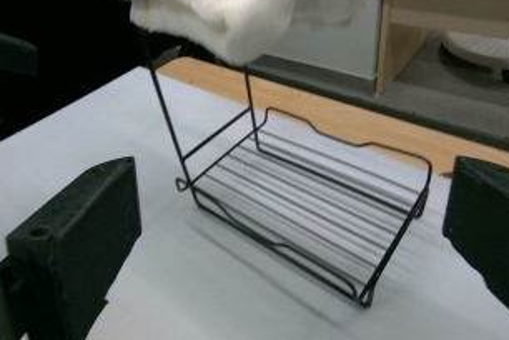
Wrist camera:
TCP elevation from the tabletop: 20.8 centimetres.
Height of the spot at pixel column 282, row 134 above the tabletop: 0.0 centimetres.
